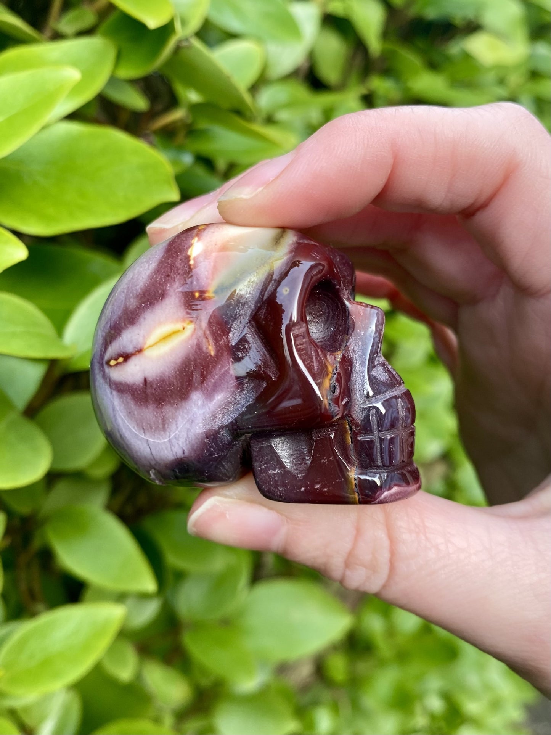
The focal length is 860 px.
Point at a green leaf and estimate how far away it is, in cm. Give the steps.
Location: (291, 619)
Opposite edges: (236, 619), (351, 617)
Apparent size = √((351 - 236)² + (619 - 617)²) = 115 px
True size ≈ 2.7 cm
Depth = focal length · true size / apparent size = 860 · 2.7 / 115 = 20.2 cm
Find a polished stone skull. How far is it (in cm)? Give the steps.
Location: (252, 370)
Opposite edges: (109, 297), (413, 451)
Apparent size = √((413 - 109)² + (451 - 297)²) = 341 px
True size ≈ 5.3 cm
Depth = focal length · true size / apparent size = 860 · 5.3 / 341 = 13.4 cm
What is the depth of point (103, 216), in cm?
13.7
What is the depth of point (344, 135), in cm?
15.0
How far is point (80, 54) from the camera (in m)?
0.143
